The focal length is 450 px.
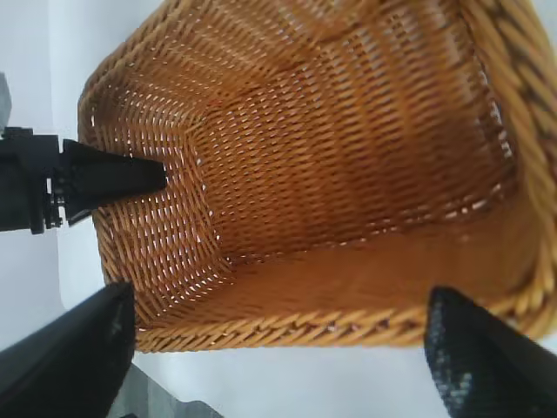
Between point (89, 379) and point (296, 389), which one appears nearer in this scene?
point (89, 379)

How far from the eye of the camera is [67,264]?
0.681 m

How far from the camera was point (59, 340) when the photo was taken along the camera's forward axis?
0.280ft

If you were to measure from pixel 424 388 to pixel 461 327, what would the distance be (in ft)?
0.737

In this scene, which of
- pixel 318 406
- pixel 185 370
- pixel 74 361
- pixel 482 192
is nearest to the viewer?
pixel 74 361

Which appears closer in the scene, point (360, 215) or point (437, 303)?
point (437, 303)

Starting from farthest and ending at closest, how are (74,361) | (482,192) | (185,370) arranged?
(185,370), (482,192), (74,361)

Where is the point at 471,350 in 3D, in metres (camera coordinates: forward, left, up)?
(0.098, -0.039, -0.033)

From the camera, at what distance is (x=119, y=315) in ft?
0.355

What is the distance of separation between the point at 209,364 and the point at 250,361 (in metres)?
0.069

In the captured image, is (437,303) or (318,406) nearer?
(437,303)

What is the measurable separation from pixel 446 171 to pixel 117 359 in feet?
0.688

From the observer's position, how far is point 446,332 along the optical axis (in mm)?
110

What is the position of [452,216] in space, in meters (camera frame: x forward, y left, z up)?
(0.260, -0.092, -0.011)

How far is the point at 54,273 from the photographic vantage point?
737 mm

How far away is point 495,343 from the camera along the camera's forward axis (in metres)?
0.091

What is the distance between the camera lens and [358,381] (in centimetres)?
33.4

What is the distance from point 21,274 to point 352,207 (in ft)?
2.049

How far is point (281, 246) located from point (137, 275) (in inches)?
4.25

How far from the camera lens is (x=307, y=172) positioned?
1.073ft

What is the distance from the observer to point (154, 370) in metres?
0.542

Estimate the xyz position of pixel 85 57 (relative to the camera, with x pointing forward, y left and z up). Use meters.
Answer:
(0.563, 0.259, 0.176)

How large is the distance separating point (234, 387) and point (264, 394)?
42mm
